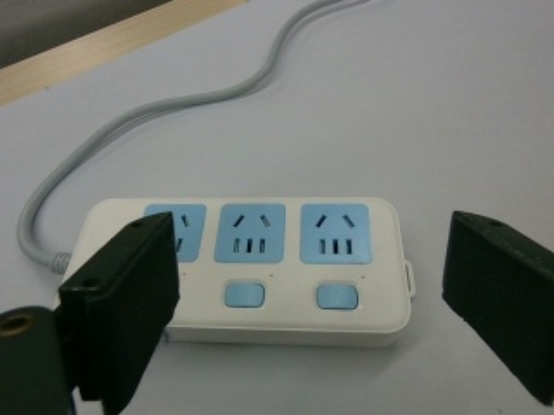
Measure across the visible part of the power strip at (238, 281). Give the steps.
Physical size ≈ 7.2 cm
Opposite edges: (238, 197), (238, 341)
Size in pixels = 341 - 197 = 144 px
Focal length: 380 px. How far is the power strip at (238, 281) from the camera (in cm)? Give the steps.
Depth = focal length × physical size / size in pixels = 380 × 7.2 / 144 = 19.0 cm
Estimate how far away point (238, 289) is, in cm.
17.3
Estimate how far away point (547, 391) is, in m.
0.071
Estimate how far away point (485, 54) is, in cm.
30.5
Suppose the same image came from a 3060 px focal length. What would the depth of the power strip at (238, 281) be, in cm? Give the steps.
Depth = focal length × physical size / size in pixels = 3060 × 7.2 / 144 = 153.0 cm
